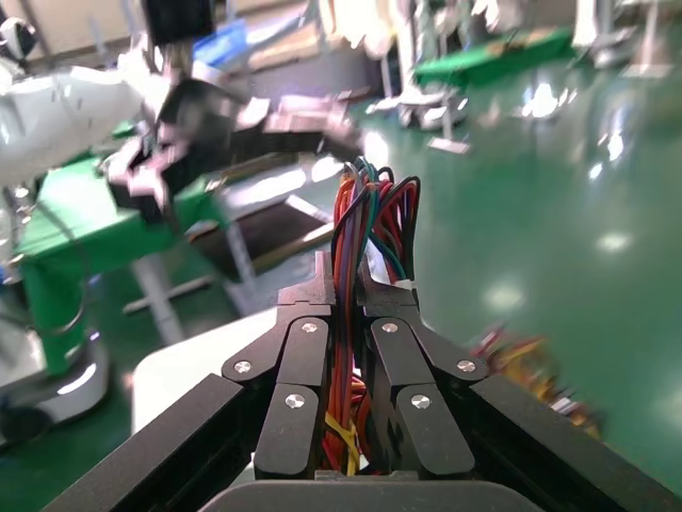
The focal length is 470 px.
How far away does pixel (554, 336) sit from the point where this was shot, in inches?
66.1 in

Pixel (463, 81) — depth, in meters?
3.056 m

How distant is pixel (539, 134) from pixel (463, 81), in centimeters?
76.7 cm

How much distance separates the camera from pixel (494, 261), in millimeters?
2149 mm

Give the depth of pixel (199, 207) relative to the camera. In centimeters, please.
125.8 cm

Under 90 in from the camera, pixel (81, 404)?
yep

